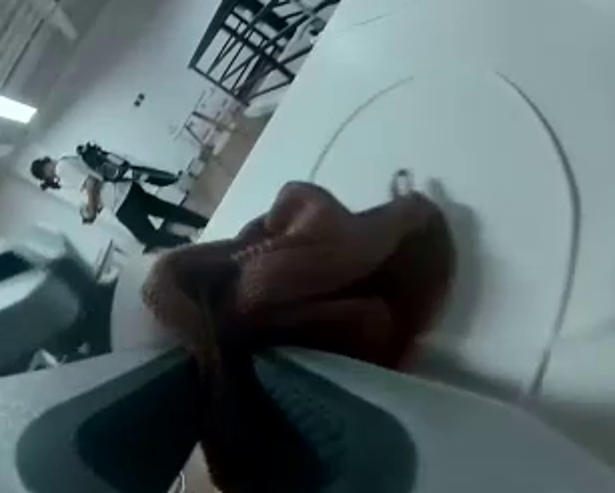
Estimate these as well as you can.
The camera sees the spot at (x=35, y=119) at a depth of 2.92 meters.
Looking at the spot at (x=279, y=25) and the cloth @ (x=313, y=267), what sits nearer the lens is the cloth @ (x=313, y=267).
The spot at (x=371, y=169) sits 0.20 meters from the camera.
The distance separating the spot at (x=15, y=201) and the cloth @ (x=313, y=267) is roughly 5.23 meters.
